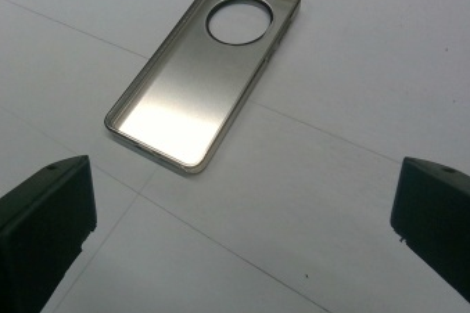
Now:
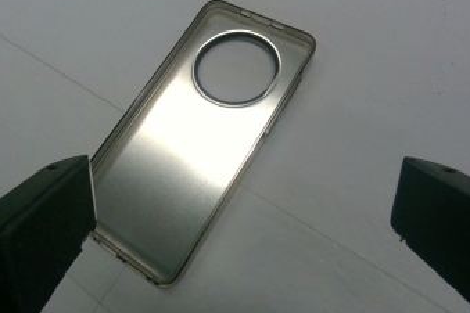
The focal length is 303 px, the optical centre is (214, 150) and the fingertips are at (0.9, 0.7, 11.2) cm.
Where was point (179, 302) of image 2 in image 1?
[205, 186]
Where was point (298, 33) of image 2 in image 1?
out of view
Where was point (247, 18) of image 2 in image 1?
out of view
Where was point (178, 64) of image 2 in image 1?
[192, 21]
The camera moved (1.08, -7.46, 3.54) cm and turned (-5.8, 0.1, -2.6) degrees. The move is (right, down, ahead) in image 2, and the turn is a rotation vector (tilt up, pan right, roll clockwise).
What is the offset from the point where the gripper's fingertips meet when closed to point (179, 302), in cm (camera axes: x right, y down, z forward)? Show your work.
Match in image 1: (205, 186)
Lens distortion: small
Without the rotation = (205, 186) rotated by (5.8, -0.1, 2.6) degrees = (204, 155)
Shift in y = 155 - 302 = -147 px
Pixels from centre = 155 - 150 = 5 px
Depth = (focal length * move down - pixels from centre * move ahead) / shift = (303 * (-7.46) - 5 * 3.54) / (-147) = (-2260.38 - 17.7) / (-147) = -2278.08 / (-147) = 15.5 cm
Right of the camera = (x - centre x) * depth / focal length = (179 - 214) * 15.5 / 303 = -1.8 cm
Down from the camera = (y - centre y) * depth / focal length = (302 - 150) * 15.5 / 303 = 7.8 cm
From the fingertips = (right, down, depth) - fingertips = (-1.8, 7.8, 15.5) - (0.9, 0.7, 11.2) = (-2.7, 7.1, 4.3) cm
Would closing now pinch that exact spot? no
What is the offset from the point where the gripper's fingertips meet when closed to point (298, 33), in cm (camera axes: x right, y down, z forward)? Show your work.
Match in image 1: out of view, so can't triangulate
Depth by eye: about 19.2 cm
Right of the camera = (x - centre x) * depth / focal length = (298 - 214) * 19.2 / 303 = 5.3 cm
Down from the camera = (y - centre y) * depth / focal length = (33 - 150) * 19.2 / 303 = -7.4 cm
From the fingertips = (right, down, depth) - fingertips = (5.3, -7.4, 19.2) - (0.9, 0.7, 11.2) = (4.4, -8.1, 8.0) cm
Would closing now pinch that exact spot? no
